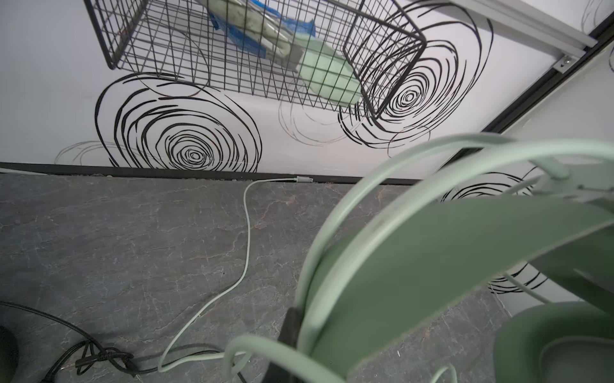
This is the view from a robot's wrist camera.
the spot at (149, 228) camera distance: 0.401 metres
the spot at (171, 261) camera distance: 0.382 metres
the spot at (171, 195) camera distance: 0.448 metres
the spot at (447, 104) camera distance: 0.518 metres
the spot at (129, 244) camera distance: 0.376 metres
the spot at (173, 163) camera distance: 0.498 metres
